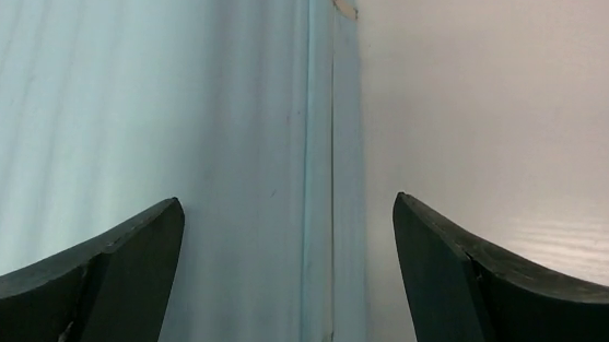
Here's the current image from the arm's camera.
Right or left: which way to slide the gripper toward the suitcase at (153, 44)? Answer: Left.
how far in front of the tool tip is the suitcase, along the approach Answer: Approximately 2.6 inches.
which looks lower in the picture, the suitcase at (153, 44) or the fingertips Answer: The fingertips.
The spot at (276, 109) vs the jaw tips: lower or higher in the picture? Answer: Higher.
